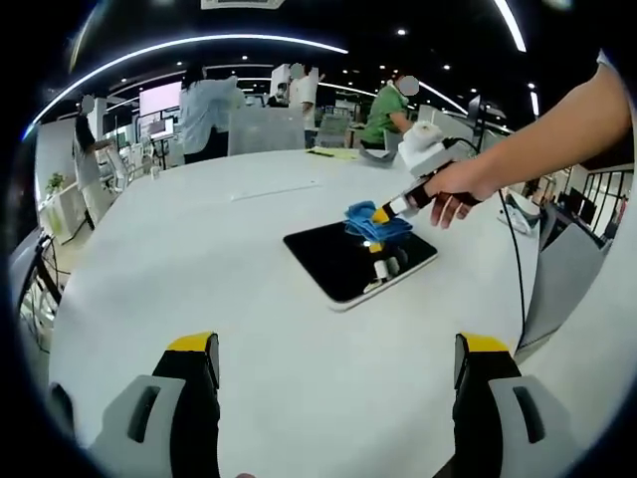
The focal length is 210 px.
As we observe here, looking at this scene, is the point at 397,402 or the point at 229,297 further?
the point at 229,297

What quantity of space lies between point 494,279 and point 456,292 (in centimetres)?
11.6

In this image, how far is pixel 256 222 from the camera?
0.380m

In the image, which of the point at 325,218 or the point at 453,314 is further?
the point at 325,218

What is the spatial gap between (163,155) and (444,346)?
358.7 cm

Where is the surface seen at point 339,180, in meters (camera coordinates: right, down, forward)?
(0.029, -0.196, 0.638)

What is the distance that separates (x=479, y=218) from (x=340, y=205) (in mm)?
441

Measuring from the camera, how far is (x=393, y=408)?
13.8cm

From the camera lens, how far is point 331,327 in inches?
8.42

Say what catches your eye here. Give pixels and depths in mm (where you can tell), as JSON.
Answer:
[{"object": "round white table", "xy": [199, 269], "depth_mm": 260}, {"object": "flat rectangular mirror", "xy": [356, 261]}, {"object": "blue cleaning cloth", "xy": [370, 225], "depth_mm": 367}, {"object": "cable", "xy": [518, 258]}]

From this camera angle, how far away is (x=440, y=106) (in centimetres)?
449.8

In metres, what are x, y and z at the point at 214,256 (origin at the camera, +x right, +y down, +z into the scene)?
(-0.177, 0.019, 0.288)

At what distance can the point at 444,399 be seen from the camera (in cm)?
13.9

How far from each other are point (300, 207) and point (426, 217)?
30.1cm

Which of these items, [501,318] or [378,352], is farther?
[501,318]

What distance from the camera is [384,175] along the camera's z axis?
0.760 metres

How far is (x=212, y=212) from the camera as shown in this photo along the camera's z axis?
1.321 feet

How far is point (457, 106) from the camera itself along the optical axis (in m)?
4.207
